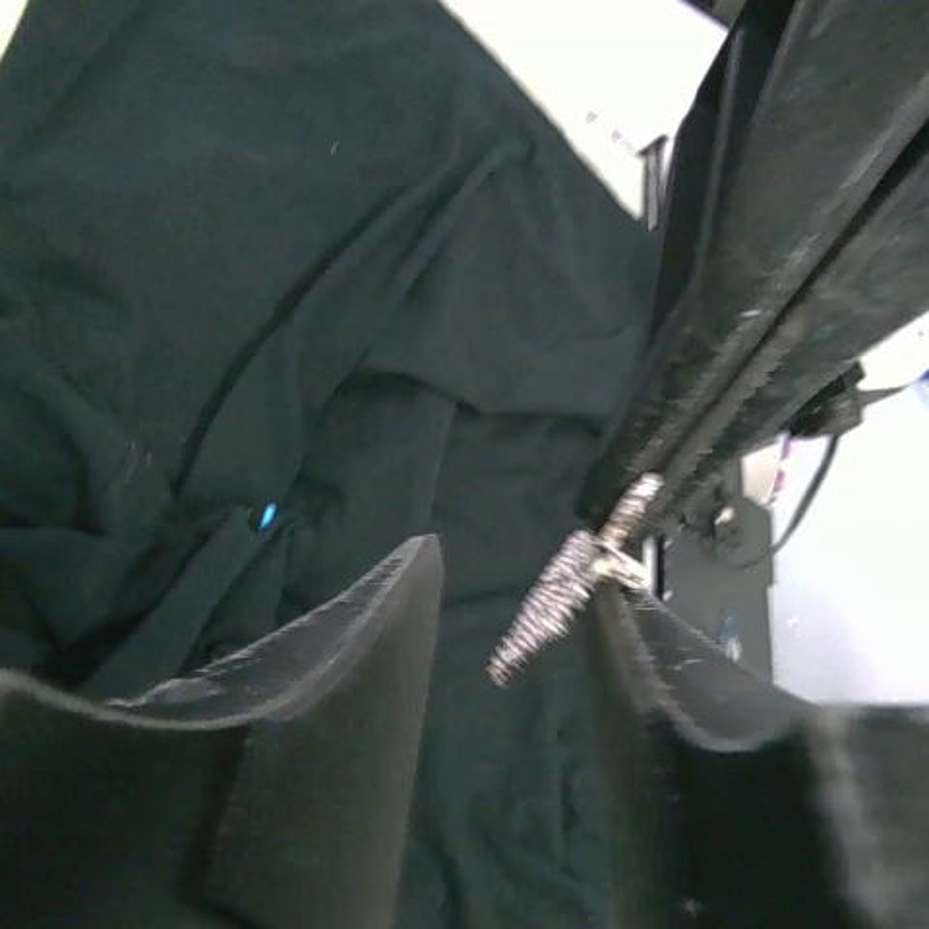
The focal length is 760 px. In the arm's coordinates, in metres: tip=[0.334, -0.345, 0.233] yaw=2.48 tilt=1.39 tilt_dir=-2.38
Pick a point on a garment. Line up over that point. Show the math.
Garment: at (295, 308)
Spot straight below the gripper: (509, 559)
Error right in the picture ≈ 0.003 m
Error up in the picture ≈ 0.181 m
Picture right, in the arm's axes = (cos(yaw), sin(yaw)) = (cos(2.48), sin(2.48)) = (-0.789, 0.614)
Picture up, in the arm's axes = (-sin(yaw), cos(yaw)) = (-0.614, -0.789)
Move = error right × picture right + error up × picture up = 0.003 × (-0.789, 0.614) + 0.181 × (-0.614, -0.789) = (-0.114, -0.141) m
Target = tip + move = (0.334, -0.345) + (-0.114, -0.141) = (0.220, -0.486) m
Length of the move = √((-0.114)² + (-0.141)²) = 0.181 m
Lined up before the move (within 0.02 m)? 0.181 ≥ 0.02, so no
